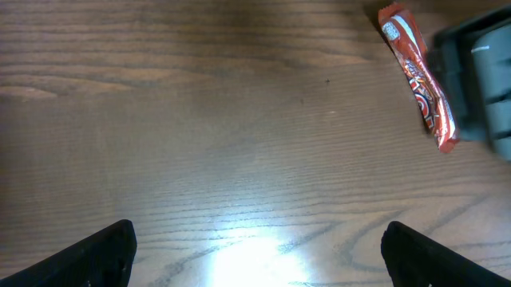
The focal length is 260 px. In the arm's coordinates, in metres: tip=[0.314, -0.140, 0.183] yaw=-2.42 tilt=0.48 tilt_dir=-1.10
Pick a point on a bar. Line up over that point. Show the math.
Bar: pixel (418, 76)
Where the gripper would land: (233, 176)
Offset right in the image ≈ 0.216 m
Offset up in the image ≈ 0.117 m
Image right, in the arm's axes = (cos(yaw), sin(yaw)) = (cos(-2.42), sin(-2.42)) = (-0.751, -0.661)
Image up, in the arm's axes = (-sin(yaw), cos(yaw)) = (0.661, -0.751)
Move = offset right · image right + offset up · image up = 0.216 · (-0.751, -0.661) + 0.117 · (0.661, -0.751) = (-0.085, -0.231) m
Goal = tip + move = (0.314, -0.140) + (-0.085, -0.231) = (0.229, -0.371) m
Distance to move = √((-0.085)² + (-0.231)²) = 0.246 m
Lined up to begin with (within 0.02 m)? 0.246 ≥ 0.02, so no
